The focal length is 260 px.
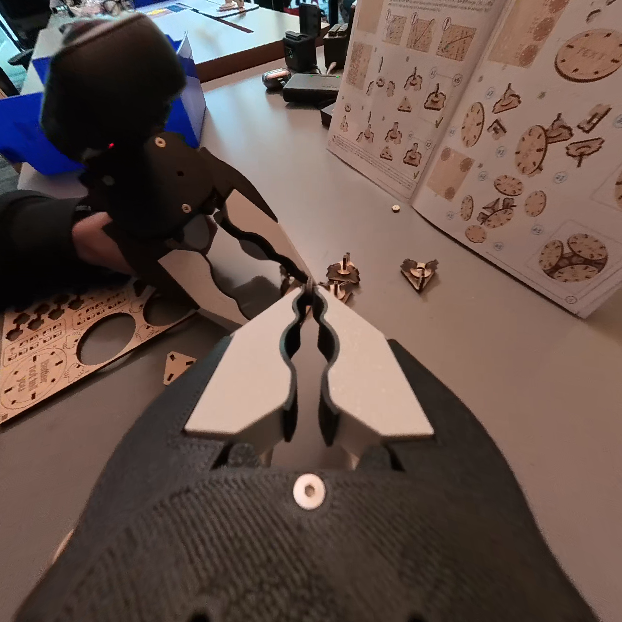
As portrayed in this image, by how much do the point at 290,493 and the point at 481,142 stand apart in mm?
285

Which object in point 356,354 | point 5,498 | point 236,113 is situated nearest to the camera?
point 356,354

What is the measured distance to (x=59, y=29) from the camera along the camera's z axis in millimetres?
1014

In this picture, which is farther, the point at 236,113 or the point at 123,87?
the point at 236,113

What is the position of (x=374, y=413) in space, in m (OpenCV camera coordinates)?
(0.017, 0.027, 0.069)

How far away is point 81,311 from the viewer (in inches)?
10.09

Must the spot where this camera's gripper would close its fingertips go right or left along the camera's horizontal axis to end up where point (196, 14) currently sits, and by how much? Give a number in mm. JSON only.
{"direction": "left", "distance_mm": 429}

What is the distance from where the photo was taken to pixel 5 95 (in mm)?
1275

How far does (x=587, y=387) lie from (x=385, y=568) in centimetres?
22.0

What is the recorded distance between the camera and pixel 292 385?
0.249 feet

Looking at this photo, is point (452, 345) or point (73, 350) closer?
point (452, 345)

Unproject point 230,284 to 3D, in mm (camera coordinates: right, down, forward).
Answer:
(-81, -27, 262)

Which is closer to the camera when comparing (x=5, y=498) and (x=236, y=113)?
(x=5, y=498)

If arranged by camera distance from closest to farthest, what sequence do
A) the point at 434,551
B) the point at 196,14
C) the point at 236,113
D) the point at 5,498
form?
1. the point at 434,551
2. the point at 5,498
3. the point at 236,113
4. the point at 196,14

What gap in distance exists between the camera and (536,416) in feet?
0.556

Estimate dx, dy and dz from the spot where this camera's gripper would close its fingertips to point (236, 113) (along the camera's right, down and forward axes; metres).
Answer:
(-0.140, -0.359, 0.340)

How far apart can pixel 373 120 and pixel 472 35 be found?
0.374ft

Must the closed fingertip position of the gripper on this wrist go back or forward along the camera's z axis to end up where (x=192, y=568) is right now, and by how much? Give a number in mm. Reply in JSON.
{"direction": "back", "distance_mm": 112}

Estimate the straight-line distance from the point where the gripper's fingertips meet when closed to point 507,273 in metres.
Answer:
0.194

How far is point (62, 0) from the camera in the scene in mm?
1602

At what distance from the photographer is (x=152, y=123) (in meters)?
0.111

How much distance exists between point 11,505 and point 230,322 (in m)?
0.186

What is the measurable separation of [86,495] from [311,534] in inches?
8.38

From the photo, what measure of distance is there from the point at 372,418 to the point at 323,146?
425mm

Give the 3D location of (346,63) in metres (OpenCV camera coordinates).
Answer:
(0.044, -0.303, 0.320)

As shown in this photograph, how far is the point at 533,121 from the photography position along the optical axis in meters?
0.189

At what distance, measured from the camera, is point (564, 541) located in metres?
0.137
